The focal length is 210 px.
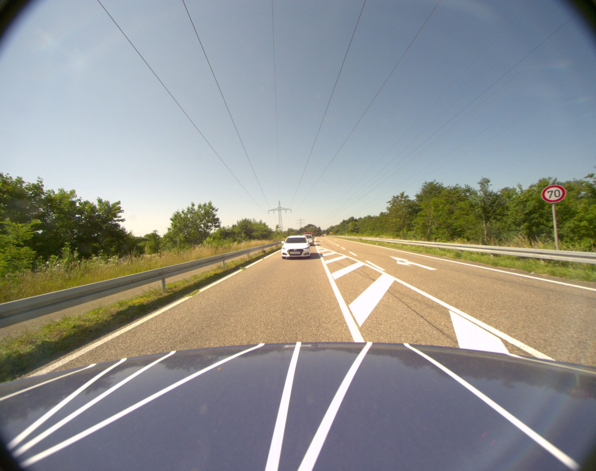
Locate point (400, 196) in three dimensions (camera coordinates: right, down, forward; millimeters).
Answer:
(18935, -7737, 39158)

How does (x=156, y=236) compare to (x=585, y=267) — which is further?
(x=156, y=236)

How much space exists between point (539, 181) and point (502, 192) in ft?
6.71

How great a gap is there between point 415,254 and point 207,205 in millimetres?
29443

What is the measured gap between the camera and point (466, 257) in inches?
400

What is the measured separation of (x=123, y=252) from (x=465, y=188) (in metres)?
52.1

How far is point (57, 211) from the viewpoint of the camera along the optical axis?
12.9 meters

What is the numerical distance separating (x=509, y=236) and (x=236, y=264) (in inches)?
786

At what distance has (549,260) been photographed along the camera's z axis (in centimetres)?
677

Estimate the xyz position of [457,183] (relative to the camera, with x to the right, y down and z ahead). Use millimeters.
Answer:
(30175, -10418, 39980)

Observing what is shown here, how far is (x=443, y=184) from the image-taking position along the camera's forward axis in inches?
1454

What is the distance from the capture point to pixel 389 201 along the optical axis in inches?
1559

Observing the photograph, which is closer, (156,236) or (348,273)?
(348,273)

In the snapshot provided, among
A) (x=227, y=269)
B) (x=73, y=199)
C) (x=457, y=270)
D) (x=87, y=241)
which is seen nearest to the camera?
(x=457, y=270)

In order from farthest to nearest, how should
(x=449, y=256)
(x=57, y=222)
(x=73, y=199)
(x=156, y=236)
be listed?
(x=156, y=236)
(x=73, y=199)
(x=57, y=222)
(x=449, y=256)

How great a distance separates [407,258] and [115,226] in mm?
21715

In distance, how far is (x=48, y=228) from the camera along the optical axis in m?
12.5

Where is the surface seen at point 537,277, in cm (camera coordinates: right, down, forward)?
(766, 128, 672)

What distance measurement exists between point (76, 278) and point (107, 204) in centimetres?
1276

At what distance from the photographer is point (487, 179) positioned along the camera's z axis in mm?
17096

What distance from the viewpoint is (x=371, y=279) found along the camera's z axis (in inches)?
290

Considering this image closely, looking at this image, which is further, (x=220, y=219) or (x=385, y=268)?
(x=220, y=219)

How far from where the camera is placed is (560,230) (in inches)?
537
